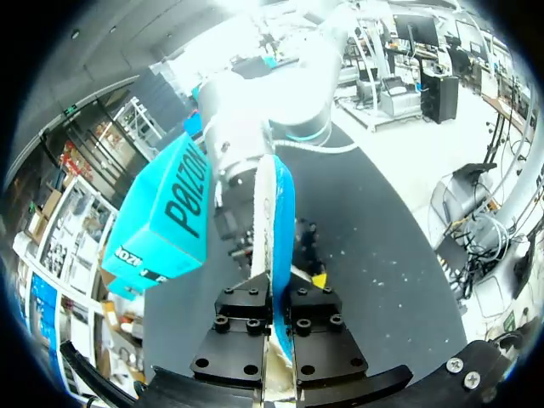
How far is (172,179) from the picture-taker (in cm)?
35.2

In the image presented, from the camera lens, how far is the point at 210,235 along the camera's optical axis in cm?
39.7

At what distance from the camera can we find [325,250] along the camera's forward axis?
269mm

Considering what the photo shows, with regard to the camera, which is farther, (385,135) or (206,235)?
(385,135)

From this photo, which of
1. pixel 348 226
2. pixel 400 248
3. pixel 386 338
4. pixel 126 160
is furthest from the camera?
pixel 126 160

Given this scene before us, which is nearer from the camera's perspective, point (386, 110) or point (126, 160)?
point (386, 110)

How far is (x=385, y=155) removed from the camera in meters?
1.23

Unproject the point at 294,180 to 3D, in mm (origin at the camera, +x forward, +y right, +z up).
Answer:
(387, 39, 61)

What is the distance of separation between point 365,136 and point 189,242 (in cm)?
167.7

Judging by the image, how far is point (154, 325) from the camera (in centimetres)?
30.1

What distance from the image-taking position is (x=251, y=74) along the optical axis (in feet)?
5.32

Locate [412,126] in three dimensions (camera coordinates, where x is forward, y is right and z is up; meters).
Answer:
(1.273, 1.359, 0.825)

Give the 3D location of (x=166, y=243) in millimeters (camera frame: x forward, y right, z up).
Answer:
(276, -199, -63)

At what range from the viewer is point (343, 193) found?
315 mm

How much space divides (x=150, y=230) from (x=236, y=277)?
0.17m

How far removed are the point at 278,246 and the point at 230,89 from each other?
0.27m

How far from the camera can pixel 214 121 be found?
0.23 m

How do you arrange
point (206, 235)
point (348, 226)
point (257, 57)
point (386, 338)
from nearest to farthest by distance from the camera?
point (386, 338), point (348, 226), point (206, 235), point (257, 57)

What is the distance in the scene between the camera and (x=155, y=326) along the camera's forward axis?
0.982 feet

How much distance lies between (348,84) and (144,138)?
12.916 ft

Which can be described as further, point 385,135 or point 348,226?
point 385,135

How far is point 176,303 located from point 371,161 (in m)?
0.53

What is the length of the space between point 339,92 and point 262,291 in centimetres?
290.7
